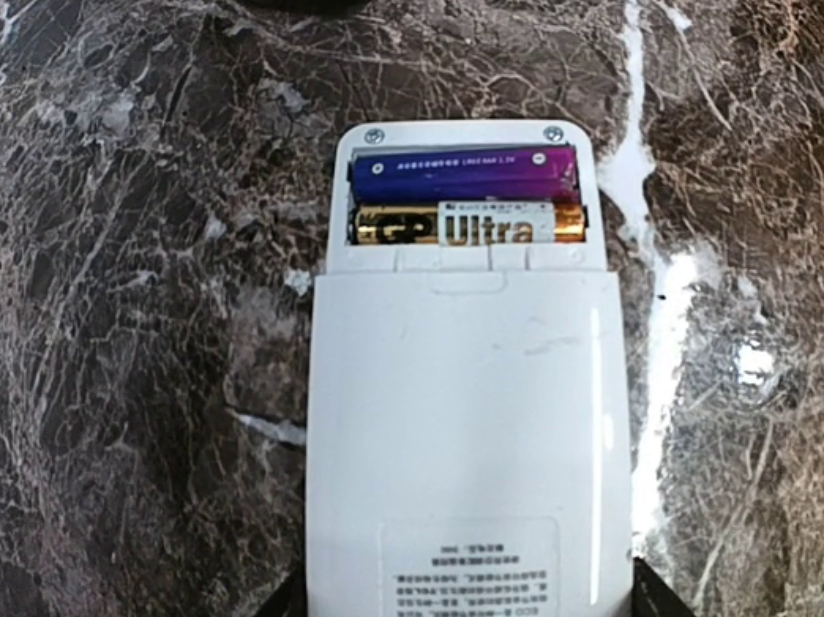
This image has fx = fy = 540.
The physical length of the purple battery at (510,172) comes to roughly 4cm.
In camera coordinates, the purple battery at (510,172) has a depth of 10cm.
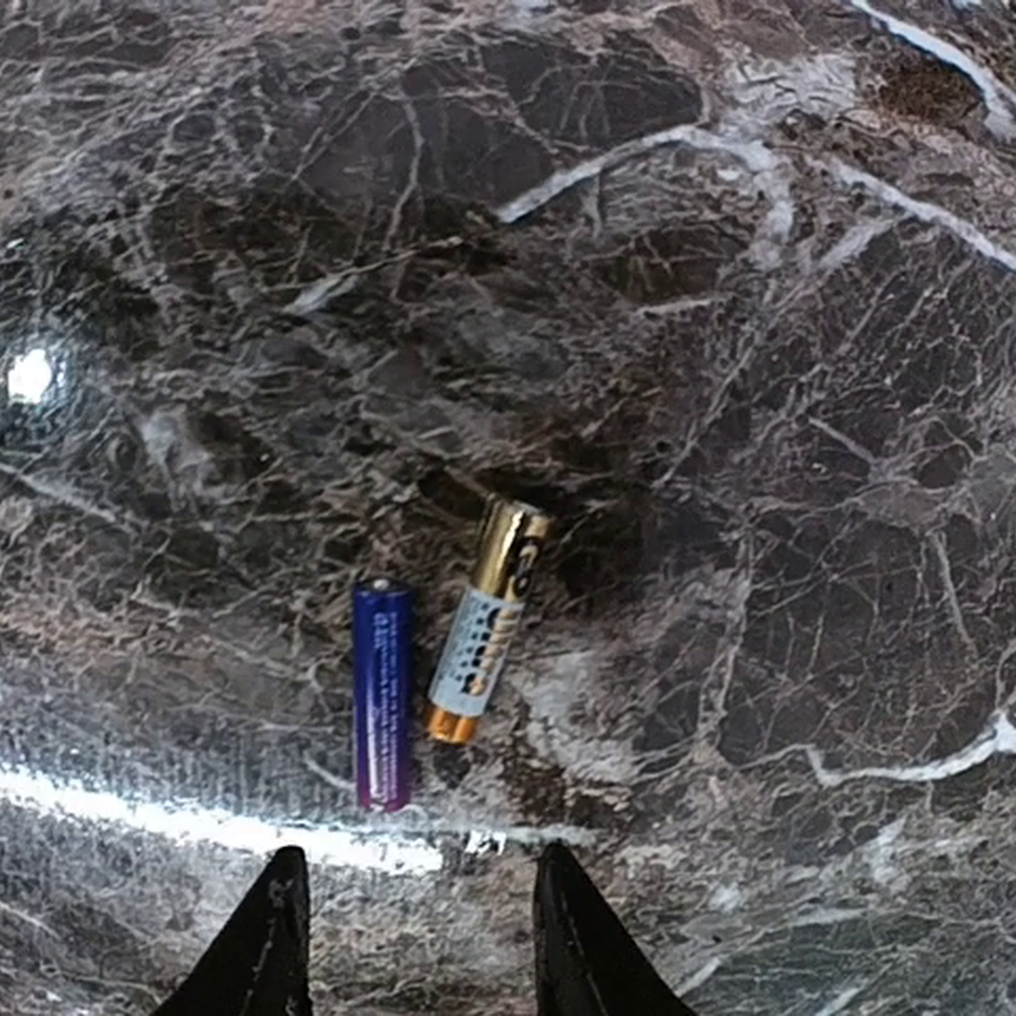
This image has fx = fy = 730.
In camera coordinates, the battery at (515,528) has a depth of 12cm.
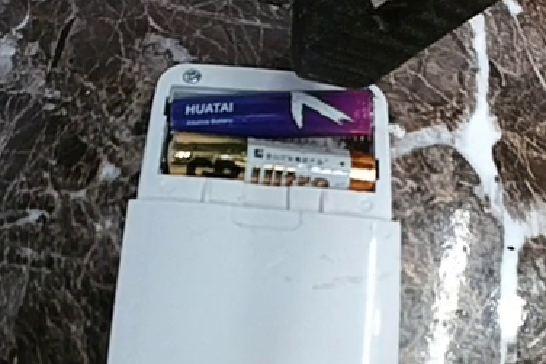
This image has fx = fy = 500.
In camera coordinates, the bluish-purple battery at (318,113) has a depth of 10cm.
